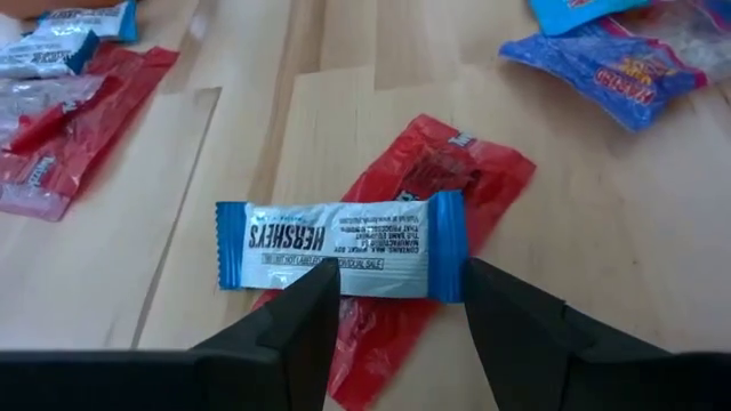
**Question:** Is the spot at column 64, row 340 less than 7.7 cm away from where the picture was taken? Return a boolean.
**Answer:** false

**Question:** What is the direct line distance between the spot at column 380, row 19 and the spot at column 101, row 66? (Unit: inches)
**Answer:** The distance is about 7.1 in.

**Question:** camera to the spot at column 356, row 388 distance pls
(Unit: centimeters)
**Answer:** Roughly 11.5 cm from the viewpoint.

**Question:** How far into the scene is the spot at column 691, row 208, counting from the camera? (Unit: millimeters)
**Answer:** The depth is 124 mm.

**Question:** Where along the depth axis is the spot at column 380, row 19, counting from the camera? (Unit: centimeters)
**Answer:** Depth: 21.2 cm.

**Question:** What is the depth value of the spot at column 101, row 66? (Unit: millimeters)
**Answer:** Close to 234 mm.

